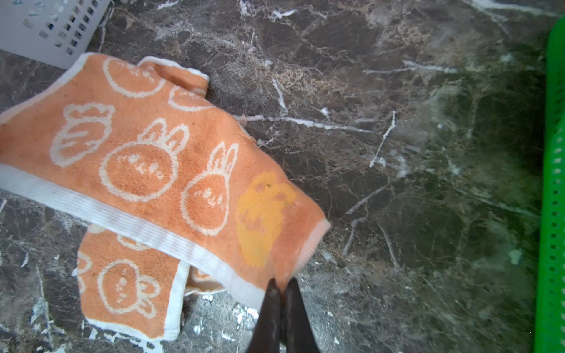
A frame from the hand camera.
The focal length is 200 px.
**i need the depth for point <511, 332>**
15.4 cm

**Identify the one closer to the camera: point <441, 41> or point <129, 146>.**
point <129, 146>

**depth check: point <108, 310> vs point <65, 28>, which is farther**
point <65, 28>

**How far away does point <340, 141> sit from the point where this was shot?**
19.3 cm

